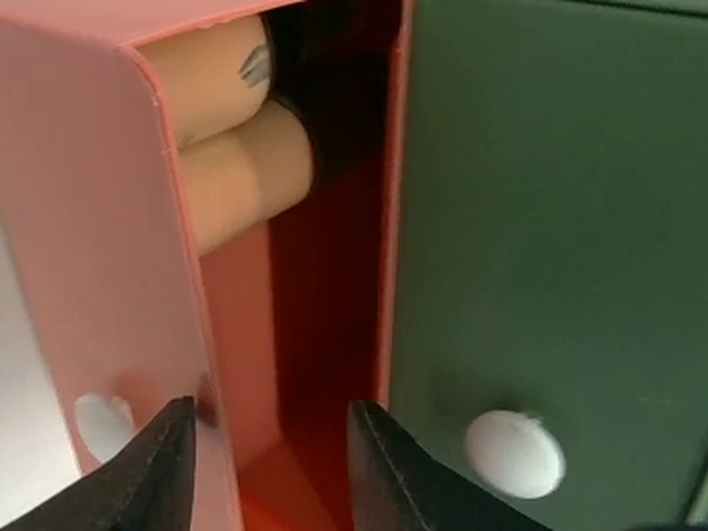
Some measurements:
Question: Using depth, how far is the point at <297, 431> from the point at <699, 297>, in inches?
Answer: 7.1

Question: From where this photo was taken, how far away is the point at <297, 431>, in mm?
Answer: 281

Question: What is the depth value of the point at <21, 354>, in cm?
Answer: 26.8

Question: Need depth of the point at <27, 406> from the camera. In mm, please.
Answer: 279

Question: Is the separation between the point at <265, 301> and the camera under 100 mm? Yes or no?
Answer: No

